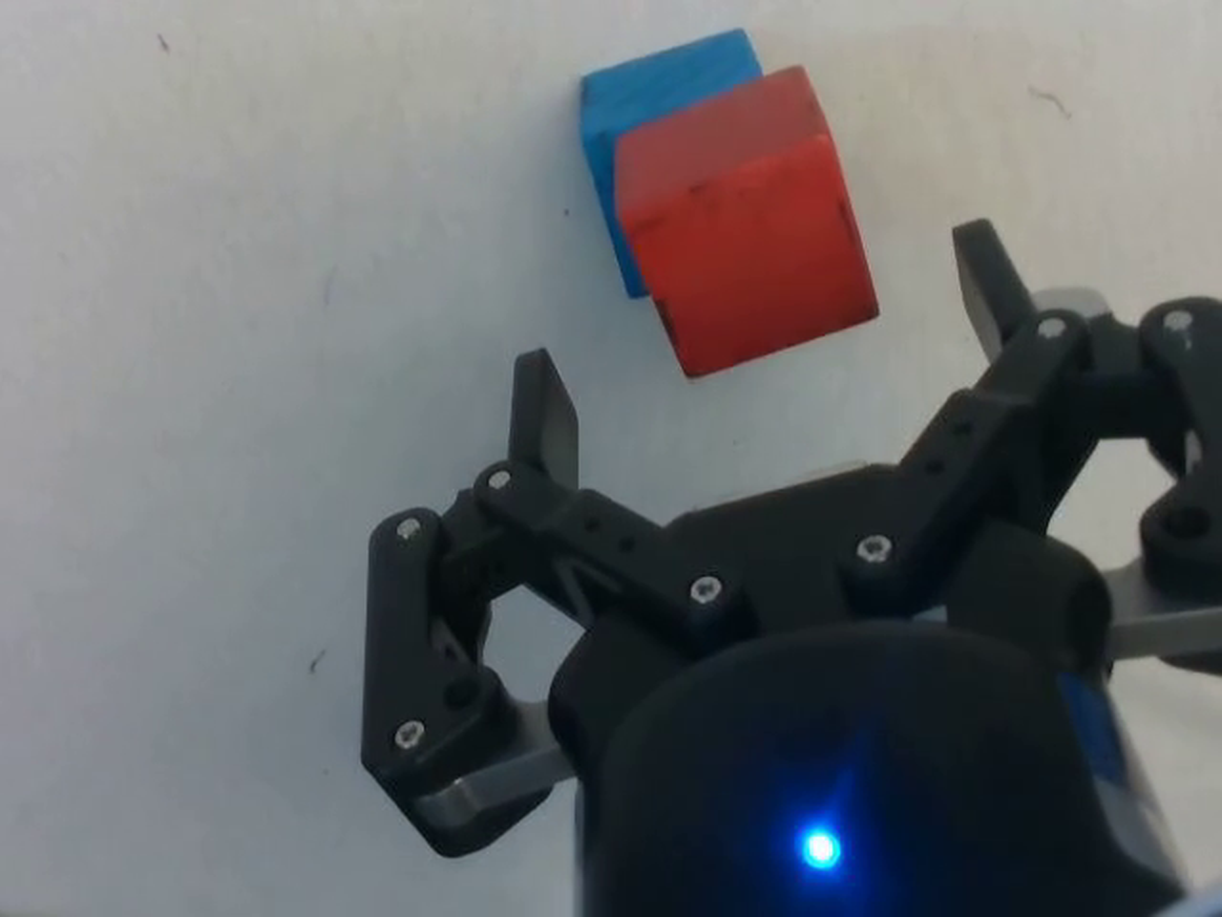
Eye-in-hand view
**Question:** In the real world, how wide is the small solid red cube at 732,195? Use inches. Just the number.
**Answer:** 1.8

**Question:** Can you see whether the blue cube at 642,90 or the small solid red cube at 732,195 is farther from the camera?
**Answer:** blue cube

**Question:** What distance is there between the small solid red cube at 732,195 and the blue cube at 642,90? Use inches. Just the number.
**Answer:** 3.1

